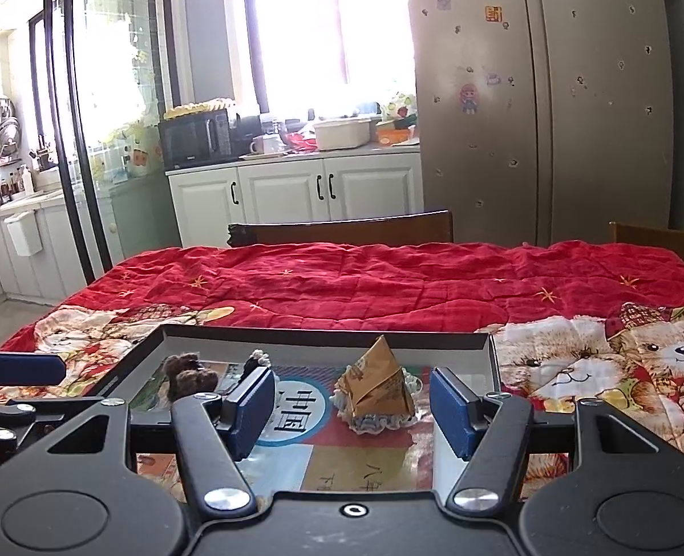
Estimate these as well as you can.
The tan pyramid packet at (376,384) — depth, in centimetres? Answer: 26.7 cm
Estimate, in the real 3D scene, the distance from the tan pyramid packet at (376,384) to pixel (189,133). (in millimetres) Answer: 2098 mm
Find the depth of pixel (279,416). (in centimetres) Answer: 31.9 cm
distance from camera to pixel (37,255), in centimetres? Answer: 249.2 cm
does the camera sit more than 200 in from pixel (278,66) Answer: no
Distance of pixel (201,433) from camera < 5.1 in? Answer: yes
